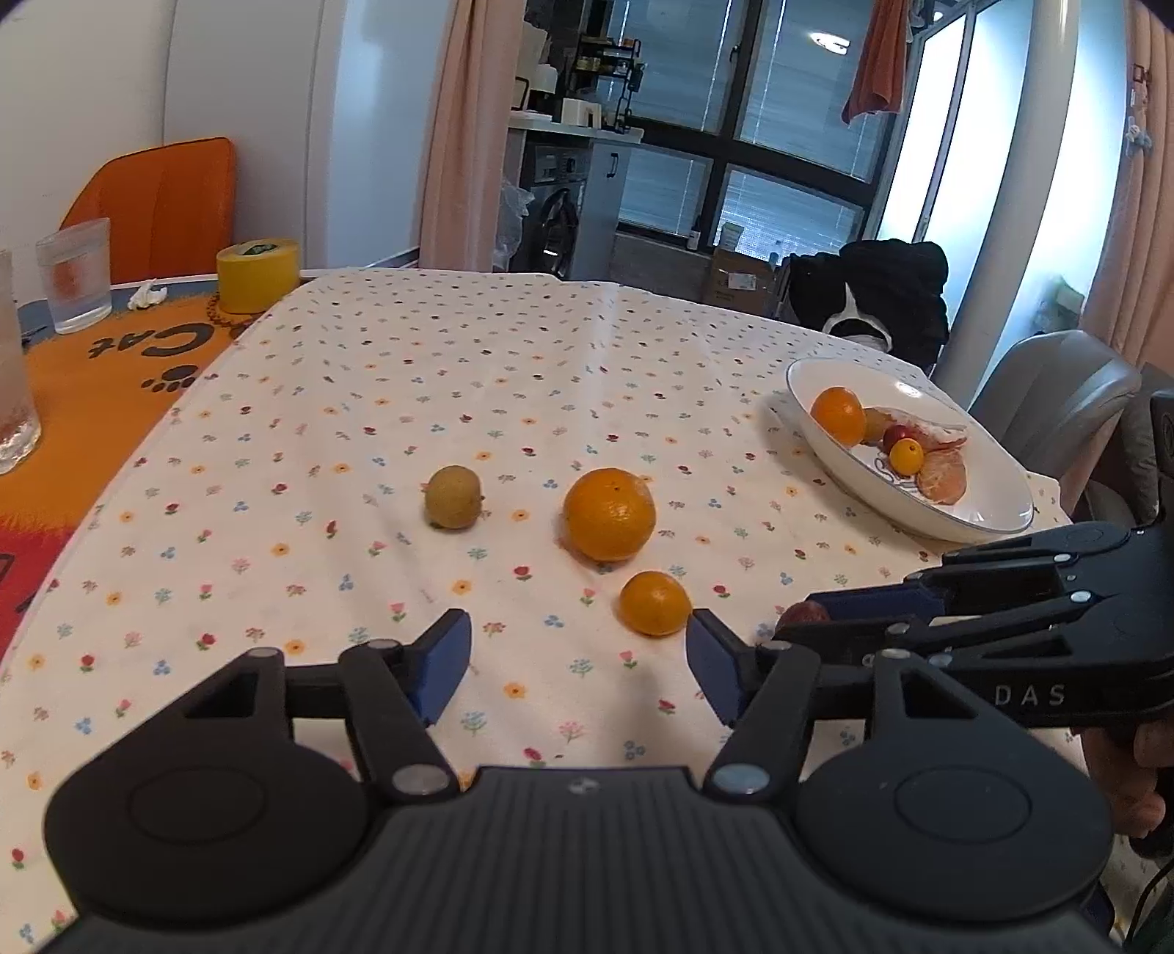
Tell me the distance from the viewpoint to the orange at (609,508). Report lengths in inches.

Roughly 9in.

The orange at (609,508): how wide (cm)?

Just about 4cm.

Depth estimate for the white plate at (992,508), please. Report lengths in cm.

The white plate at (992,508) sits about 31cm away.

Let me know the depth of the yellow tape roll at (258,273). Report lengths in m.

About 0.38m.

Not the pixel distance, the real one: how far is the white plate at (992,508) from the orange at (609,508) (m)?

roughly 0.30m

